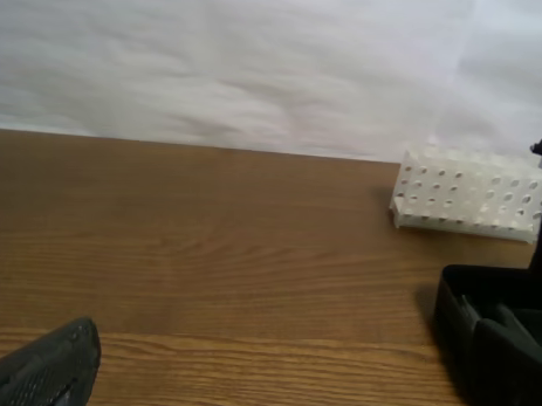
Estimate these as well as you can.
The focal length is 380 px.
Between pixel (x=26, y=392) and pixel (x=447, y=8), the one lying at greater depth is pixel (x=447, y=8).
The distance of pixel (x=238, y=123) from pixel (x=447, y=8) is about 13.8 in.
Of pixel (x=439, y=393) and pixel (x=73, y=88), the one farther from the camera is pixel (x=73, y=88).
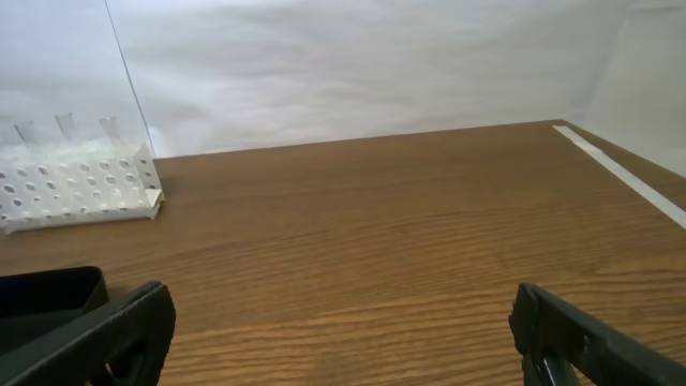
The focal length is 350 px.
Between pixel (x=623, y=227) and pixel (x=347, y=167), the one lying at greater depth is pixel (x=347, y=167).
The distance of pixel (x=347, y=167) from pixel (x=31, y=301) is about 15.6 in.
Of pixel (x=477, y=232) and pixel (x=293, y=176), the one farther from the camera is pixel (x=293, y=176).
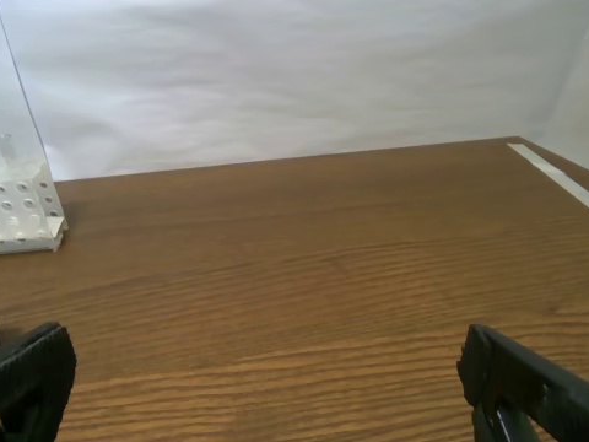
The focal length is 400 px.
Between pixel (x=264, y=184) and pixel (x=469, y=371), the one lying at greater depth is pixel (x=264, y=184).
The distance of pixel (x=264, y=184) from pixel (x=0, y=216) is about 12.5 in.
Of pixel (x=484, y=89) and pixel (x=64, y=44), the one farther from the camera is pixel (x=484, y=89).
